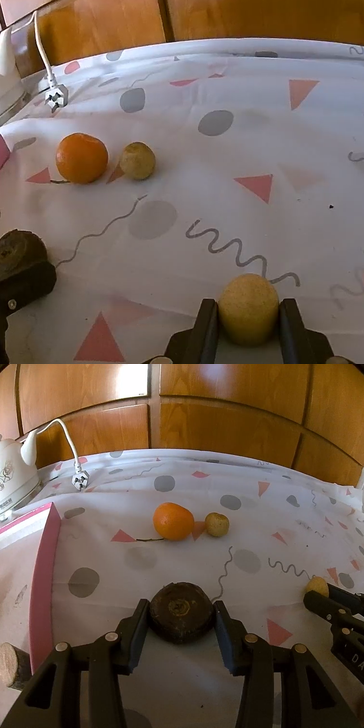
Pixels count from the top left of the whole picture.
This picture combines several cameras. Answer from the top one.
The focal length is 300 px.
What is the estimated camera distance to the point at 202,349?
80 millimetres

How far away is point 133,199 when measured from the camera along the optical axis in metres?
0.191

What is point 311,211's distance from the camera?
150mm

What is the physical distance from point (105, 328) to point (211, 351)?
5.8 cm

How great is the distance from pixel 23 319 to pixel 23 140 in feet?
0.777

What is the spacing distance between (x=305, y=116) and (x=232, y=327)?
0.592ft

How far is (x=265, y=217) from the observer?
156 millimetres

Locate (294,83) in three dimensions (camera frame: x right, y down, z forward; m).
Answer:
(0.090, -0.086, 0.227)

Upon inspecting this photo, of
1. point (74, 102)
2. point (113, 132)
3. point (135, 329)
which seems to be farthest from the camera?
point (74, 102)

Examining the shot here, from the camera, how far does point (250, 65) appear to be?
318 mm

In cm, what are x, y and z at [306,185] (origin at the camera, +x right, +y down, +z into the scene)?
(7.4, 0.1, 16.7)

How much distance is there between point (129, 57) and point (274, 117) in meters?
0.270

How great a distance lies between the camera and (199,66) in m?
0.348

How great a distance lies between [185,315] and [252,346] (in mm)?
33

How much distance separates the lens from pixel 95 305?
5.31 inches

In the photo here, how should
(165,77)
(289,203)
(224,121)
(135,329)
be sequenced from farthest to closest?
(165,77) → (224,121) → (289,203) → (135,329)

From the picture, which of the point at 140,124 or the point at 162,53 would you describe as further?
the point at 162,53

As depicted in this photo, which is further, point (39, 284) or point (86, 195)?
point (86, 195)

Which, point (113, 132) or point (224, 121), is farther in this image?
point (113, 132)

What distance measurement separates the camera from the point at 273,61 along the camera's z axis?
31.6 cm

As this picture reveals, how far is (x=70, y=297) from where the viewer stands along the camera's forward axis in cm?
14.1

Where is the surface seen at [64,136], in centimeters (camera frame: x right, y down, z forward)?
(-12.2, -4.9, 28.5)

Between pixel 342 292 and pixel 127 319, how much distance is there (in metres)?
0.100
